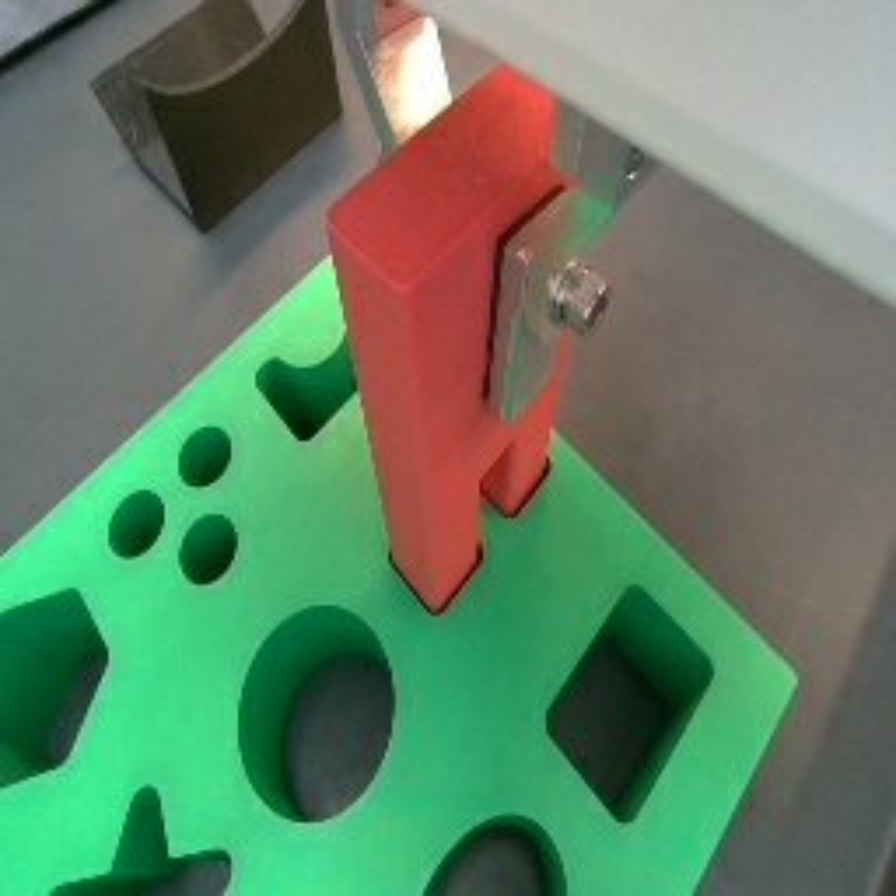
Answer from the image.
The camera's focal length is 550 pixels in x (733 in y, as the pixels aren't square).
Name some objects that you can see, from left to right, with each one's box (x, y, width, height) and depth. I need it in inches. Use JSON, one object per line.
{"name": "green shape sorting board", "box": [0, 262, 794, 634], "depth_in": 7.7}
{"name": "brown curved block", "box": [94, 0, 246, 231], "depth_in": 12.1}

